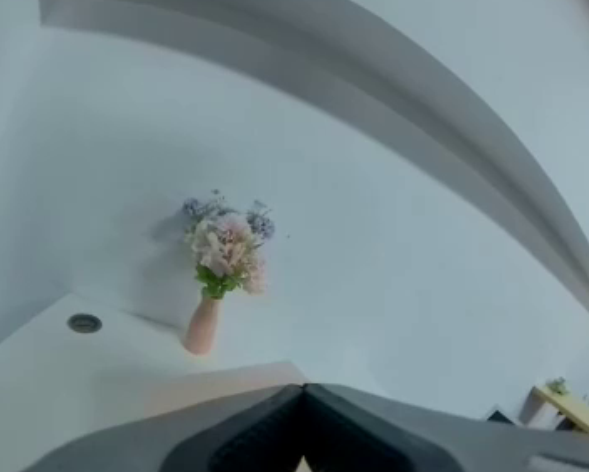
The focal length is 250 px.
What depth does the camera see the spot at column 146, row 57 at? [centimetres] 45.9 cm.
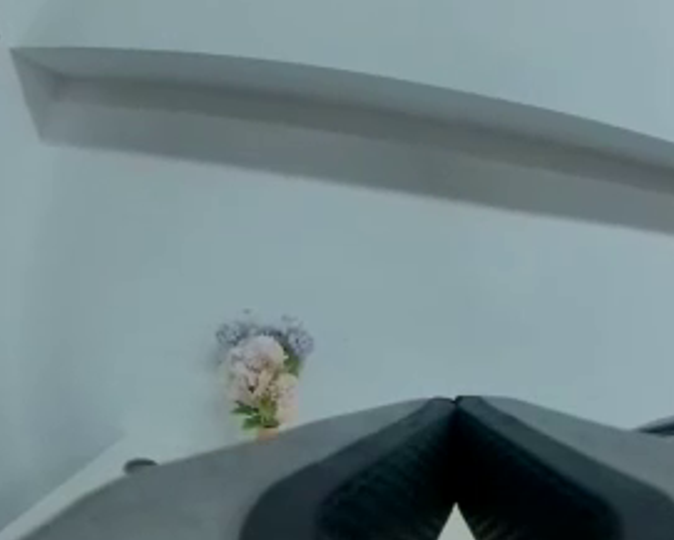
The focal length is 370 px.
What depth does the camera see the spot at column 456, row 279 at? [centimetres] 70.0 cm.
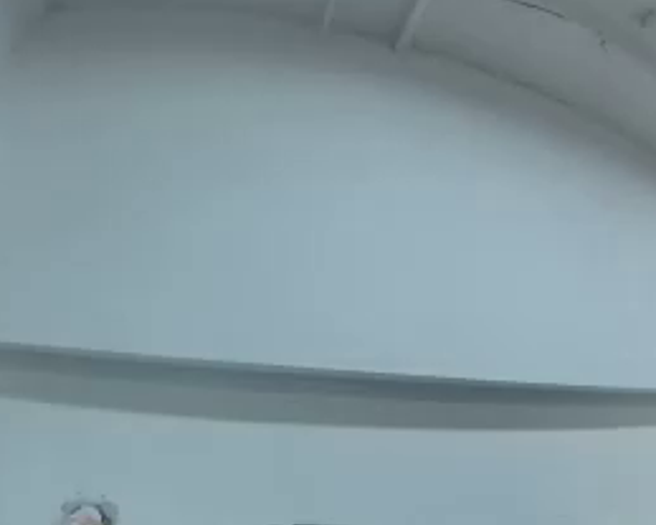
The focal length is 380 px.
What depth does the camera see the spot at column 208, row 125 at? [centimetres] 136.8 cm.
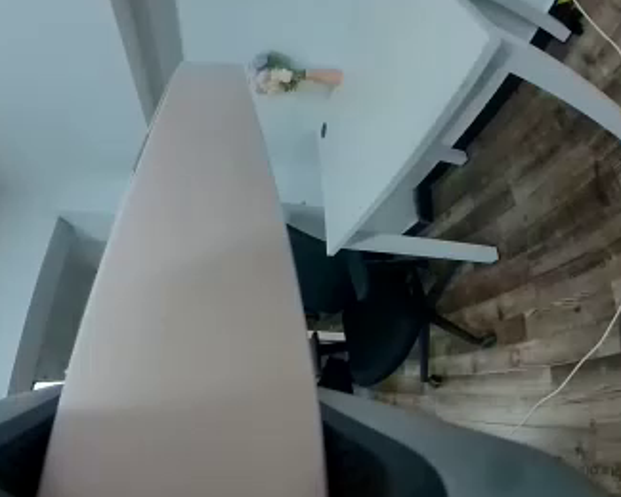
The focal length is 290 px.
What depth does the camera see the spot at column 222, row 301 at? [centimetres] 9.3 cm.
